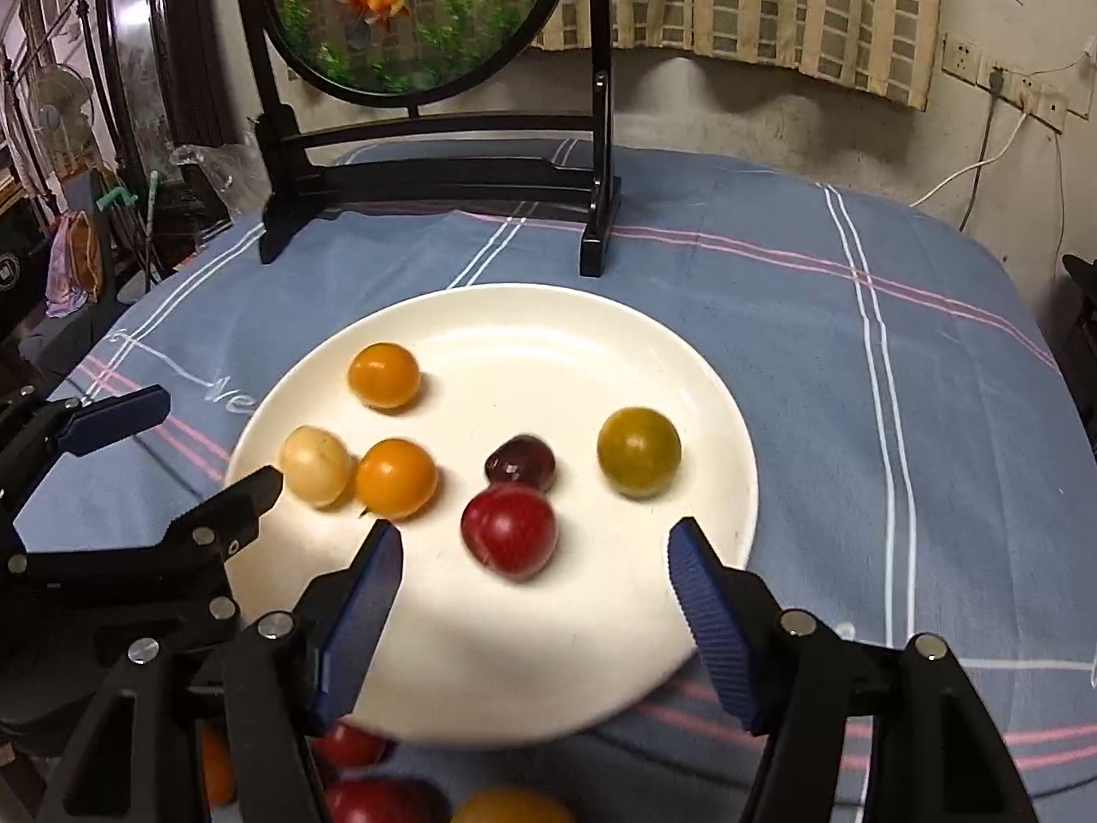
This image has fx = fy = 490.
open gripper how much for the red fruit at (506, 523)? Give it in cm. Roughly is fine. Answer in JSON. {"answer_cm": 4}
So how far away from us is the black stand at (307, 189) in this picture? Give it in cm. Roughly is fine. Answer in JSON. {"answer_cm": 46}
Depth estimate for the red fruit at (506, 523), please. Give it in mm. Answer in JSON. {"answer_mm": 180}
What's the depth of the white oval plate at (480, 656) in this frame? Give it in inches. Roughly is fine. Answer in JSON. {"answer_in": 7}
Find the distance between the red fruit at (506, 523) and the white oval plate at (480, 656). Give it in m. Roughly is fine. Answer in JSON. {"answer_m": 0.06}
